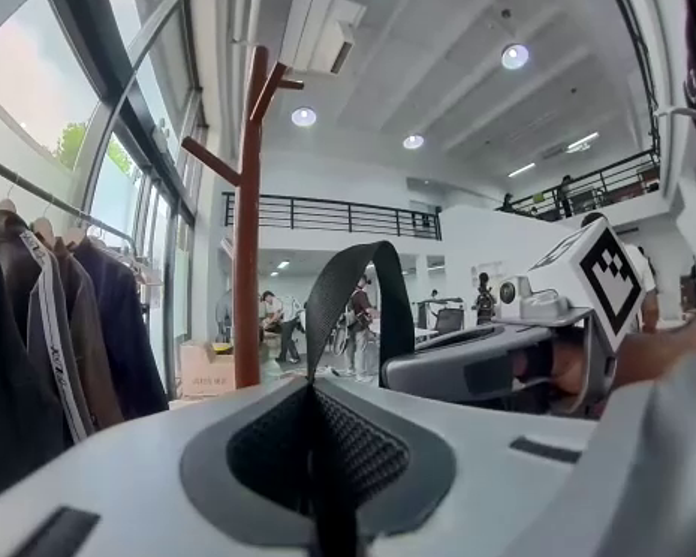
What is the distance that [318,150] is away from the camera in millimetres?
5108

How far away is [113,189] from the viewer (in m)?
0.962

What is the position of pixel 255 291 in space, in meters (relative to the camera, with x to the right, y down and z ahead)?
(-0.112, 0.016, 0.258)

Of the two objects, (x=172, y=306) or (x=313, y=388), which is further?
(x=172, y=306)

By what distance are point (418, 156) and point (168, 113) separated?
19.908ft

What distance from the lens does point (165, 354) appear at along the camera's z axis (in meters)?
1.952

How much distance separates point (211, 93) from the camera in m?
2.561

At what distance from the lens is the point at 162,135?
1.373 meters

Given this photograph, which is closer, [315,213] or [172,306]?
[172,306]

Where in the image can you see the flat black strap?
[348, 283]

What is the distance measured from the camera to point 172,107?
73.12 inches

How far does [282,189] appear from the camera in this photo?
15.325 feet

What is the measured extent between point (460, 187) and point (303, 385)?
25.976ft

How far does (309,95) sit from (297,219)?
2644 mm

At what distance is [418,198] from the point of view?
6.251m

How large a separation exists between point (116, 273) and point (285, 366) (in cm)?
342.6

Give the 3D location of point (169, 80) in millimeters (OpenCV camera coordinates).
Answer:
(-1982, -2386, 1584)

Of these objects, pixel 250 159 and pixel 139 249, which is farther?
pixel 139 249
